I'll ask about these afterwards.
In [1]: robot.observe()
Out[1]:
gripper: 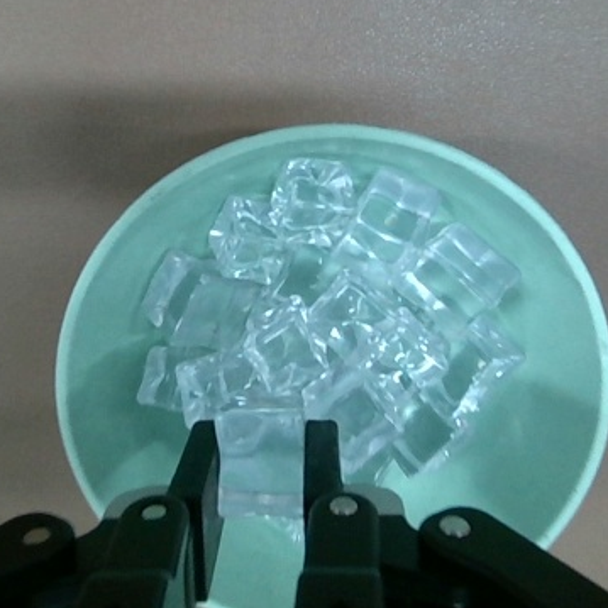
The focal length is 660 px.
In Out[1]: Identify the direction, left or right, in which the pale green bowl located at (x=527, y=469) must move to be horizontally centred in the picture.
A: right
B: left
B
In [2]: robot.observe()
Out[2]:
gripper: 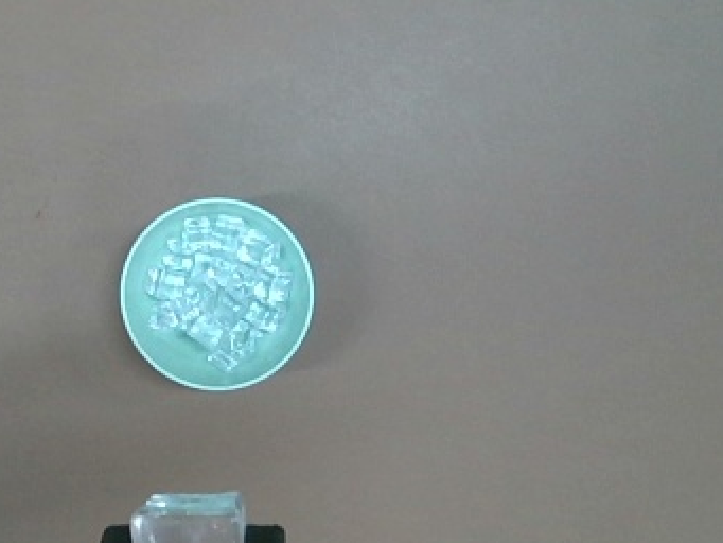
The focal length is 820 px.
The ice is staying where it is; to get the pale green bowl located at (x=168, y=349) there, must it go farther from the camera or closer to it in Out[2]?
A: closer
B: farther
A
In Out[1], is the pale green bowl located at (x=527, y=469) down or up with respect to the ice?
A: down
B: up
A
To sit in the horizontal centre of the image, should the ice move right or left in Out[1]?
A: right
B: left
B
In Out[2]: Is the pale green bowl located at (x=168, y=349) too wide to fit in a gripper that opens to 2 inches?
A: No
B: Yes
B
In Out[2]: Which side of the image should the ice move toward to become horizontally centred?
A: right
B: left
A
